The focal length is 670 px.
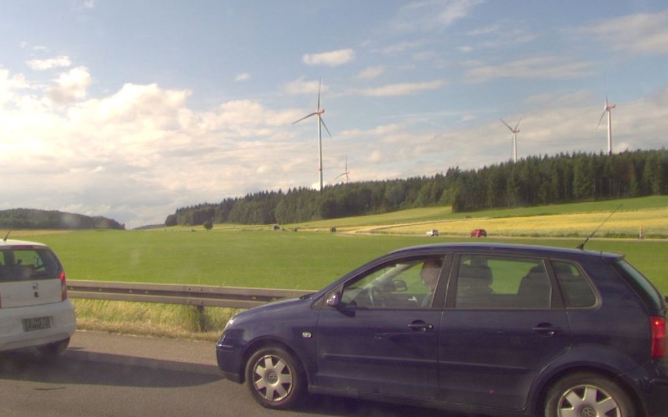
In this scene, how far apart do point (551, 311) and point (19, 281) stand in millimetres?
5563

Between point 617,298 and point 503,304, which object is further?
point 503,304

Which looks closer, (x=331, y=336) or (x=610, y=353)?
(x=610, y=353)

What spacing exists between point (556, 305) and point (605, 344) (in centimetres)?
40

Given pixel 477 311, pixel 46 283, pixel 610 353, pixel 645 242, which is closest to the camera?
pixel 610 353

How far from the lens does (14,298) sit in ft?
23.2

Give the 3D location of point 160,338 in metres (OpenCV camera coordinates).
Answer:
(-2.59, 1.88, 9.63)

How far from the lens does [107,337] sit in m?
9.56

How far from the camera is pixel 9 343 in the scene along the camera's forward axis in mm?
6898

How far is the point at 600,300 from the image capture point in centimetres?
504

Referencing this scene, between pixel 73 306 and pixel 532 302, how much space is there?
5.33m

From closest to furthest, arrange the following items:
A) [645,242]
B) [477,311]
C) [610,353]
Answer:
[610,353], [477,311], [645,242]

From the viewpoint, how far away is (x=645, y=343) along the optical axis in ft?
15.8

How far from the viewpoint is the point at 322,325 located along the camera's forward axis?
18.5 ft

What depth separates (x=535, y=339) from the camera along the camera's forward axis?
5.03 meters

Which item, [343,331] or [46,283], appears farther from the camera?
[46,283]

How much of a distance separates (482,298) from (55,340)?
505 centimetres

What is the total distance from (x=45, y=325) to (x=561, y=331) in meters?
5.52

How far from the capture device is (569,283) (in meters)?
5.88

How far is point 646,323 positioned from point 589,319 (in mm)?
348

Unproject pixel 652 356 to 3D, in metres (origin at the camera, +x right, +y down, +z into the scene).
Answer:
(2.06, 0.95, 4.78)

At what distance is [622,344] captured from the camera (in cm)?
486

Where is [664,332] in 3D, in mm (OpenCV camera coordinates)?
(2205, 820, 4933)
